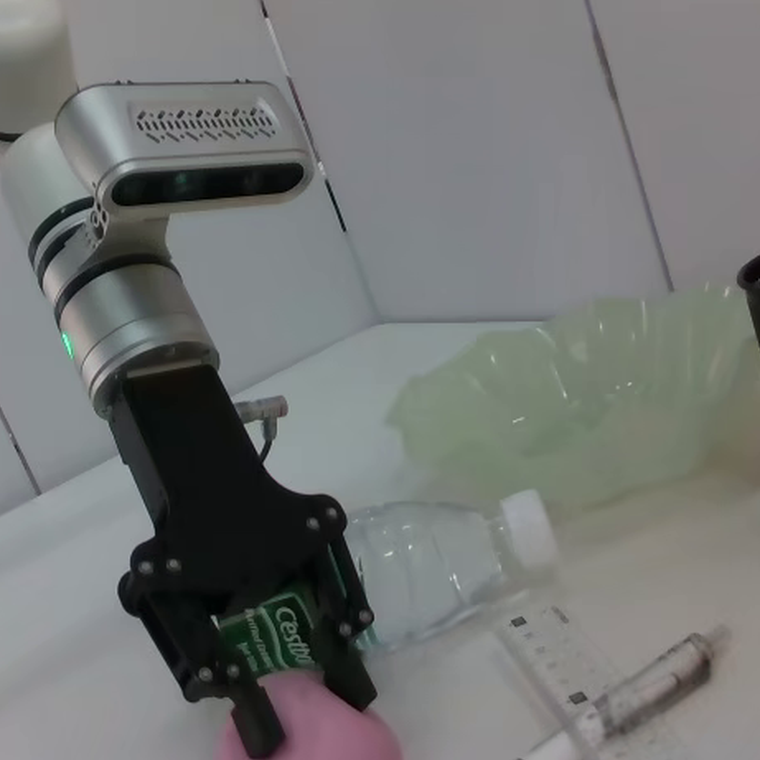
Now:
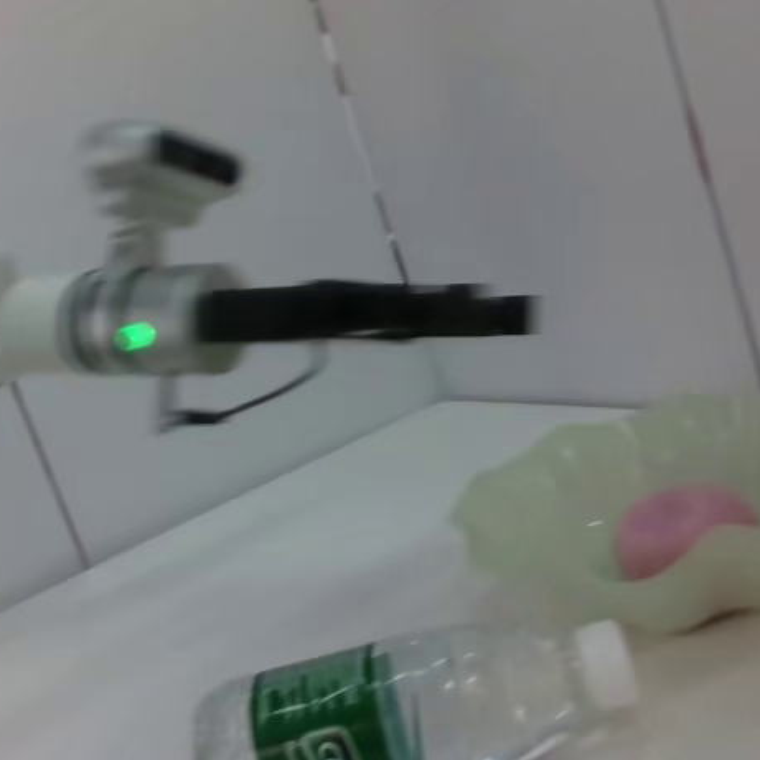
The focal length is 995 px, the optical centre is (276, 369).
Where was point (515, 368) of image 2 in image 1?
[442, 287]
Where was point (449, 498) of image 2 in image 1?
[384, 408]
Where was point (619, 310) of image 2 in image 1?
[538, 226]
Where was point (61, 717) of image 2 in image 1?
[28, 622]
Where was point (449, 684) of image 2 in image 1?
[389, 553]
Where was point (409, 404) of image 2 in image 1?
[344, 327]
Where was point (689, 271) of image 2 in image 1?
[601, 185]
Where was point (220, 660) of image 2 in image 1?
hidden
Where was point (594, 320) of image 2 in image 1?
[515, 237]
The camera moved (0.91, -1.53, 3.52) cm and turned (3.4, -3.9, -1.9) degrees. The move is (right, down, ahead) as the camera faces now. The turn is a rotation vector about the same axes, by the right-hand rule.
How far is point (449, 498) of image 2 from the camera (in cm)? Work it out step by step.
In image 1: (384, 408)
Lens distortion: small
With the camera's turn undone = (384, 408) rotated by (-3.4, 3.9, 1.9) degrees = (451, 473)
Shift in y = 473 - 498 = -25 px
Pixels from centre = 473 - 369 = 104 px
Depth = (focal length · move down - pixels from centre · move ahead) / shift = (995 · (-1.53) - 104 · 3.52) / (-25) = (-1522.35 - 366.08) / (-25) = -1888.43 / (-25) = 75.5 cm
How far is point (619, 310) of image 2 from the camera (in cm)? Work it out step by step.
In image 1: (538, 226)
Lens distortion: small
With the camera's turn undone = (538, 226) rotated by (-3.4, 3.9, 1.9) degrees = (614, 294)
Shift in y = 294 - 310 = -16 px
Pixels from centre = 294 - 369 = -75 px
Depth = (focal length · move down - pixels from centre · move ahead) / shift = (995 · (-1.53) - (-75) · 3.52) / (-16) = (-1522.35 - (-264)) / (-16) = -1258.35 / (-16) = 78.6 cm
